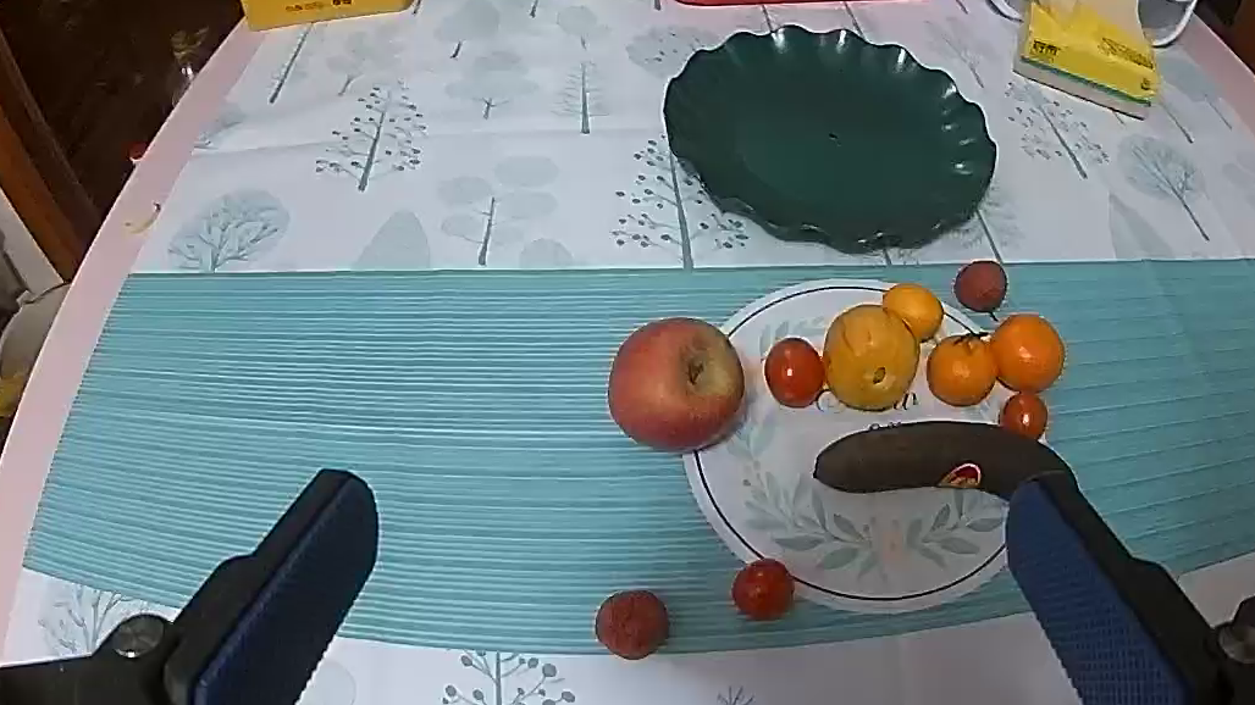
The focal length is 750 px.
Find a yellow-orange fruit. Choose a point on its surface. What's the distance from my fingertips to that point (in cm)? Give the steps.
Where the fingertips would meet: at (680, 462), depth ≈ 13.1 cm
Yellow-orange fruit: at (872, 355), depth ≈ 37.0 cm
Ahead = object depth − fingertip depth = 37.0 − 13.1 = 23.9 cm
Right of the fingertips ≈ 9.6 cm
Down from the fingertips ≈ 1.0 cm
Straight-line distance = √(ahead² + right² + down²) = √(23.9² + 9.6² + 1.0²) = 25.8 cm
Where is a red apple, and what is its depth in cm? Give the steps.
Position in the image: (676, 386)
Opposite edges: (608, 385), (745, 385)
Size in the image = 745 − 608 = 137 px
Actual size ≈ 6.6 cm
Depth = focal length × actual size / size in the image = 750 × 6.6 / 137 = 36.1 cm
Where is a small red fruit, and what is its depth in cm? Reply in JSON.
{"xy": [630, 623], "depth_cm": 29.6}
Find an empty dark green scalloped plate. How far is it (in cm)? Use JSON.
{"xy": [829, 142], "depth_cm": 54.2}
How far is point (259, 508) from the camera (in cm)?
34.2
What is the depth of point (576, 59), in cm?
61.6
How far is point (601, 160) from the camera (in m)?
0.528
